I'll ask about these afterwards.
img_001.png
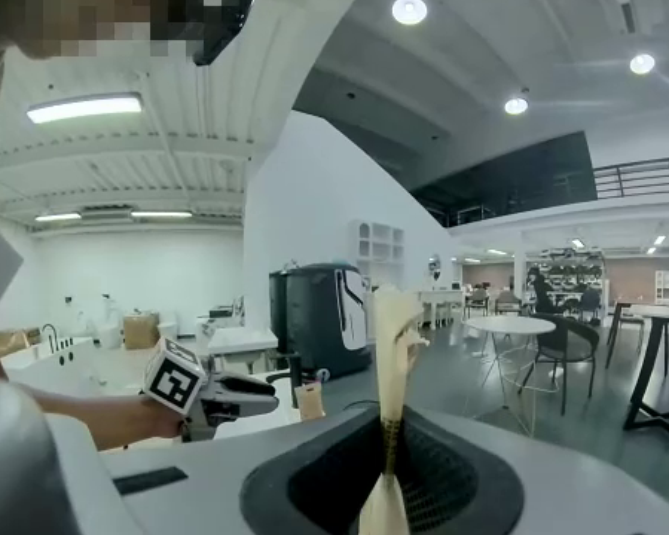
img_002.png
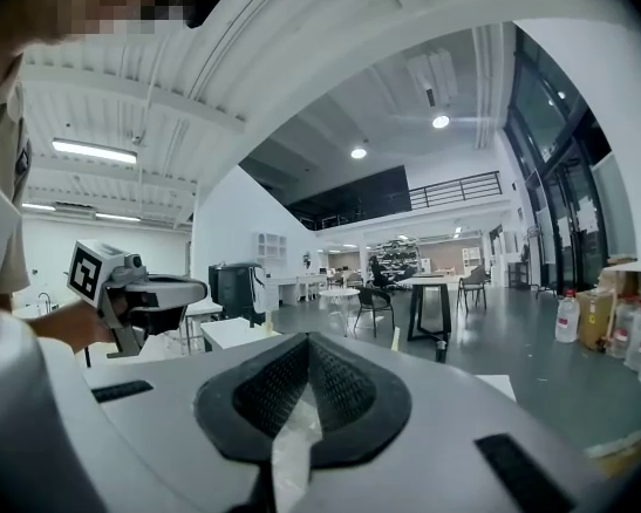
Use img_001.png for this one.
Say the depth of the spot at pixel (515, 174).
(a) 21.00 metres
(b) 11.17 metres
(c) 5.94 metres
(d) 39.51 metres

(c)

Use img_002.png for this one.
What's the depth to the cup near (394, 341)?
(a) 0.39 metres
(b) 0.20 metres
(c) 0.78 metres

(c)

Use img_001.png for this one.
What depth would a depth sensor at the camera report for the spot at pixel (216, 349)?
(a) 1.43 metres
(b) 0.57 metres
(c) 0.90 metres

(a)

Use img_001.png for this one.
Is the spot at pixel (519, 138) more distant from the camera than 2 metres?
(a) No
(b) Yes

(b)

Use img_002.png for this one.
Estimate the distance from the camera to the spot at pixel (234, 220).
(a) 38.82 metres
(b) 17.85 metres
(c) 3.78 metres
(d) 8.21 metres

(c)

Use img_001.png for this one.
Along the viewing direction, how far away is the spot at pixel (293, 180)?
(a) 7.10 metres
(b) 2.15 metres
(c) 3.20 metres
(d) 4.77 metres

(c)

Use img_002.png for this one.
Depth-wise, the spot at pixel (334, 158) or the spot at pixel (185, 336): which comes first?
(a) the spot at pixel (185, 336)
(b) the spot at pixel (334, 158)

(a)

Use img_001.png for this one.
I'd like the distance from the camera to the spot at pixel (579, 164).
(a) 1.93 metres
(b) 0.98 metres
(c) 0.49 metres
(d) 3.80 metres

(d)

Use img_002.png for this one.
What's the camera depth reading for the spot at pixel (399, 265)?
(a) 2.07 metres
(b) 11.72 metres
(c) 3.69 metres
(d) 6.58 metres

(d)

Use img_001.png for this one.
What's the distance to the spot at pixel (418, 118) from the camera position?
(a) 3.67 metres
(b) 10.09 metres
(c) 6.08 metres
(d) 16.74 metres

(c)

